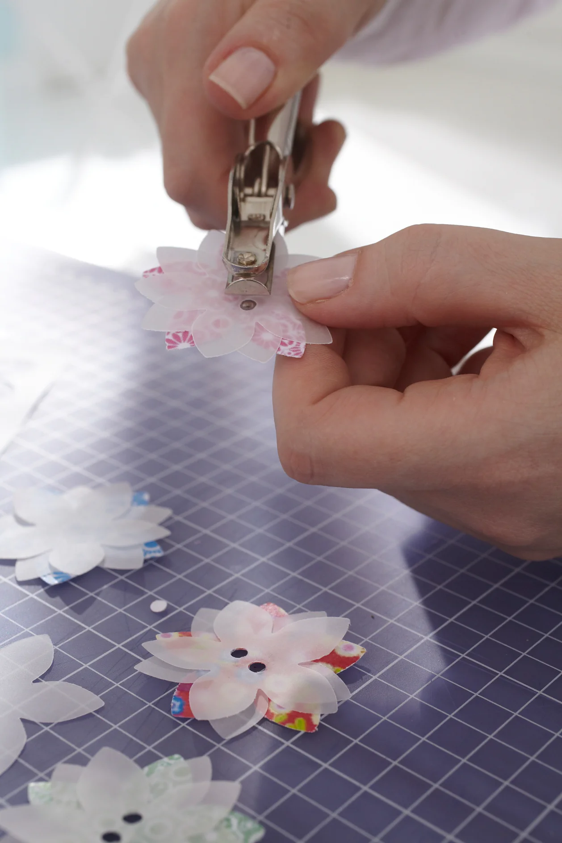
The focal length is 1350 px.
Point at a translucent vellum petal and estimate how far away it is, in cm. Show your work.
Pixel: (57, 702)
Edge pixels: (18, 707), (102, 699)
Size in the image = sqrt((102 - 18)^2 + (707 - 699)^2) = 84 px
Physical size ≈ 1.9 cm
Depth = focal length * physical size / size in the image = 1350 * 1.9 / 84 = 30.5 cm
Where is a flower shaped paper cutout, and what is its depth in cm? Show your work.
Pixel: (254, 666)
Edge pixels: (136, 668), (362, 654)
Size in the image = sqrt((362 - 136)^2 + (668 - 654)^2) = 226 px
Physical size ≈ 5.2 cm
Depth = focal length * physical size / size in the image = 1350 * 5.2 / 226 = 31.1 cm
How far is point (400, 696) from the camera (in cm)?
30.7
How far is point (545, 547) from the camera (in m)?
0.33
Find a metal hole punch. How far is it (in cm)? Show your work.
Pixel: (258, 206)
Edge pixels: (243, 309), (299, 92)
Size in the image = sqrt((299 - 243)^2 + (309 - 92)^2) = 224 px
Physical size ≈ 5.7 cm
Depth = focal length * physical size / size in the image = 1350 * 5.7 / 224 = 34.4 cm
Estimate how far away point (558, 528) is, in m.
0.32
